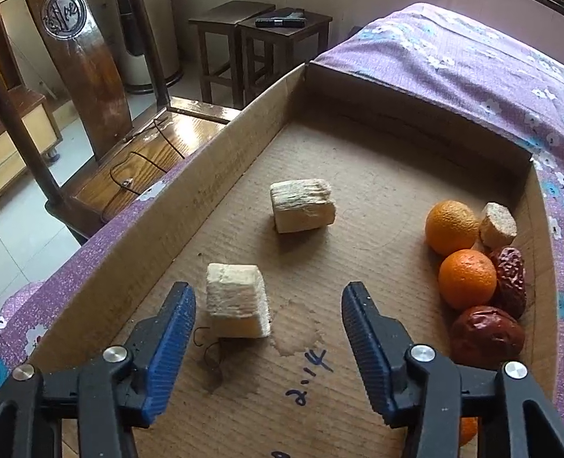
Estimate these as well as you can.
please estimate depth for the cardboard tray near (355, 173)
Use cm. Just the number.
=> 21.9
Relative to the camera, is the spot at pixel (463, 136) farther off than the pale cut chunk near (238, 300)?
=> Yes.
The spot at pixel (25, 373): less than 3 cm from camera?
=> No.
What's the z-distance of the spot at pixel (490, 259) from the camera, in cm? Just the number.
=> 16.9
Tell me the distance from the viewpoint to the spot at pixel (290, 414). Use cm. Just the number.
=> 12.8
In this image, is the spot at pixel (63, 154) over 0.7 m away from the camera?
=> Yes.
